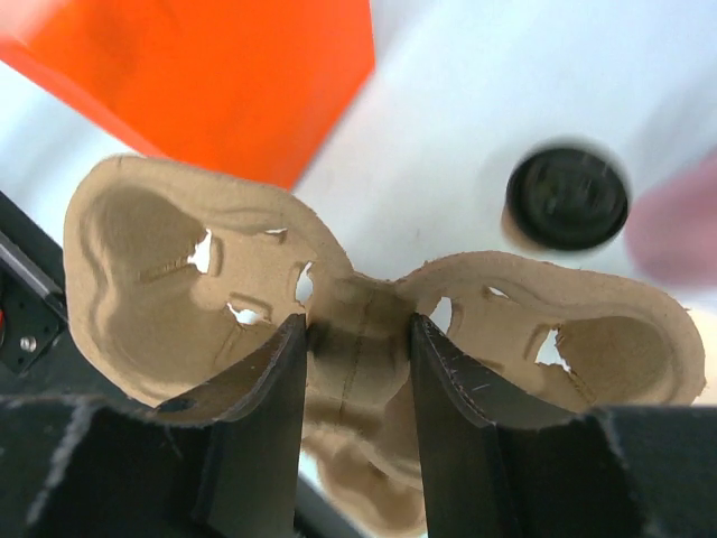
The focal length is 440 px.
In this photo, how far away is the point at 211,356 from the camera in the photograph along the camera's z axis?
0.594ft

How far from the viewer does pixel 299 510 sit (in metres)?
0.40

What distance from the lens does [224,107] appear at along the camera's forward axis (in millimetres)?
294

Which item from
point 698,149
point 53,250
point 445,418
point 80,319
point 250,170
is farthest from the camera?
point 53,250

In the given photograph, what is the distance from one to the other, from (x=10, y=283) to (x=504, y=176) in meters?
0.52

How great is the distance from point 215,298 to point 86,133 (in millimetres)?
400

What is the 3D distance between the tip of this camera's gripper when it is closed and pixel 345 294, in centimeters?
1.4

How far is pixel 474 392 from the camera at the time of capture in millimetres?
80

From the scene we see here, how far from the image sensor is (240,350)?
187 millimetres

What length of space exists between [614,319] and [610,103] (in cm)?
35.8

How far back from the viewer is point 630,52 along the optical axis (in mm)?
422

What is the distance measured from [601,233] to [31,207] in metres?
0.55

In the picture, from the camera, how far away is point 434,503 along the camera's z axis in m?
0.09

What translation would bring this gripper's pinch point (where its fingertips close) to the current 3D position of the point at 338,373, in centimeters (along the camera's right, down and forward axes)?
(-0.7, 1.9, 0.4)

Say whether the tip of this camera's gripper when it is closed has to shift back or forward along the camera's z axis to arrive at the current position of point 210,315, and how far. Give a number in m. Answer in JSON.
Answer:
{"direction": "forward", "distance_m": 0.040}

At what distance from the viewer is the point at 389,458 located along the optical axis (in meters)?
0.17

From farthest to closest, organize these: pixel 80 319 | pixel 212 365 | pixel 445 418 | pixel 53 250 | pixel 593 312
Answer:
pixel 53 250 → pixel 212 365 → pixel 80 319 → pixel 593 312 → pixel 445 418

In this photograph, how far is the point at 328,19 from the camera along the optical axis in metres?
0.33

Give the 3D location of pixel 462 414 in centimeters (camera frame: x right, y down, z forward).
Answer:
(1.5, 2.2, 6.8)

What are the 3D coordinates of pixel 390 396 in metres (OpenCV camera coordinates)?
(0.010, 0.045, 0.157)

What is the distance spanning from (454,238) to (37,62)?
0.33 metres

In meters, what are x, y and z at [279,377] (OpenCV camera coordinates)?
(-0.017, 0.022, 0.090)

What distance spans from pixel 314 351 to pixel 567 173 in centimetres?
25.0

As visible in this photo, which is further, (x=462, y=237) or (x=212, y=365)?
(x=462, y=237)

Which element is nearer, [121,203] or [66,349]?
[121,203]

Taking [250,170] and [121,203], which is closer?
[121,203]

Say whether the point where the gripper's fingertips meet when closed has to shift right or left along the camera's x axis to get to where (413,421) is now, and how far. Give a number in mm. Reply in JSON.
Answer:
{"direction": "right", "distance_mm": 21}
